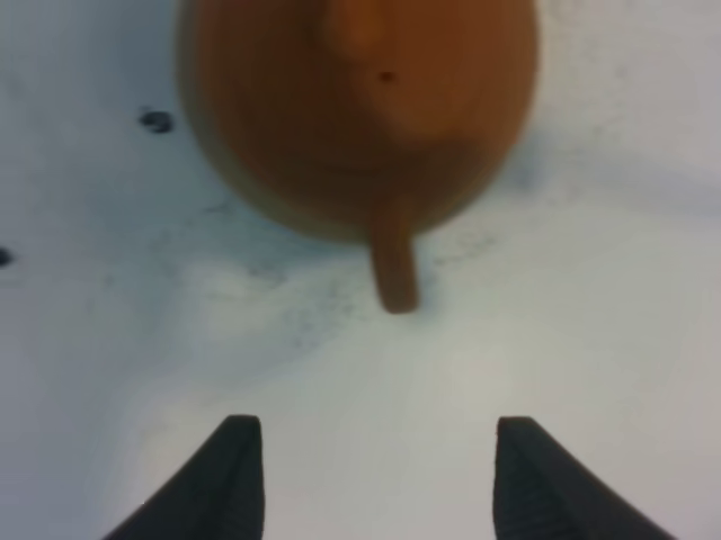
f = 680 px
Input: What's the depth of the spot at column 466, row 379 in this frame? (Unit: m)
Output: 0.232 m
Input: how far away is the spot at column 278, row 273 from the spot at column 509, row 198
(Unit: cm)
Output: 8.1 cm
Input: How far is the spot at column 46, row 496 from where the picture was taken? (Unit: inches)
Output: 9.5 in
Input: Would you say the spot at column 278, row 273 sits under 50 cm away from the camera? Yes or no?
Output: yes
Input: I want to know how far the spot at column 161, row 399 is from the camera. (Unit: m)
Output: 0.236 m
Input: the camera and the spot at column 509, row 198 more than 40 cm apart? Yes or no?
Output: no
